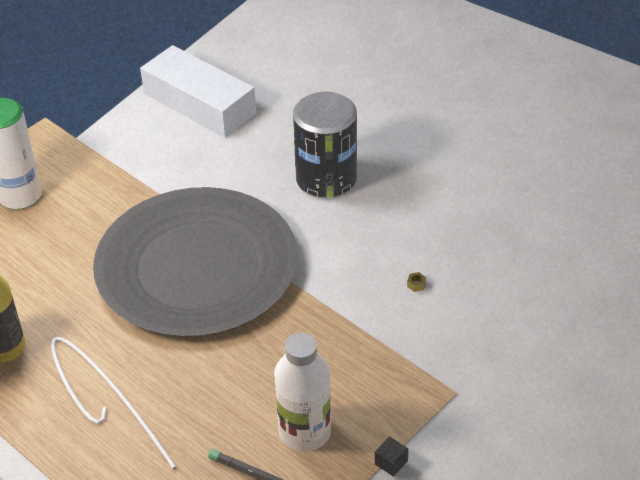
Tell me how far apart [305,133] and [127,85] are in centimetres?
132.2

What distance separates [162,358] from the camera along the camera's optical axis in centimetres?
136.8

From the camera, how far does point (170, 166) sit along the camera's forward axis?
1581 mm

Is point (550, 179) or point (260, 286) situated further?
point (550, 179)

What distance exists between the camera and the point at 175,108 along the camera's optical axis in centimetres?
165.1

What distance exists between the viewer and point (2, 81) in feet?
8.96

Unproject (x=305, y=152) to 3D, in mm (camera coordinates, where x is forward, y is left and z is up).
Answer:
(1489, 17, 102)

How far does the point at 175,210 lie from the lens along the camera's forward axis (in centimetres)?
150.9

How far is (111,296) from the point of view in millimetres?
1411

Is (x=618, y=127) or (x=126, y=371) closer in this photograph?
(x=126, y=371)

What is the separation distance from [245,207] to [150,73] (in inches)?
10.05

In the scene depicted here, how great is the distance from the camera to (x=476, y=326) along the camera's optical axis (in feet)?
4.57

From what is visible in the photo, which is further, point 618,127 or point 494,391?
point 618,127

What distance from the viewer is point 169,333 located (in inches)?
53.94

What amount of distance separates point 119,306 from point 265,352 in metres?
0.17

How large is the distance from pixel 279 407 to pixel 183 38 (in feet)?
5.60

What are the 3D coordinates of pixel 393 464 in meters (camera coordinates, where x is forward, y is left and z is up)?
(1.242, -0.071, -0.217)
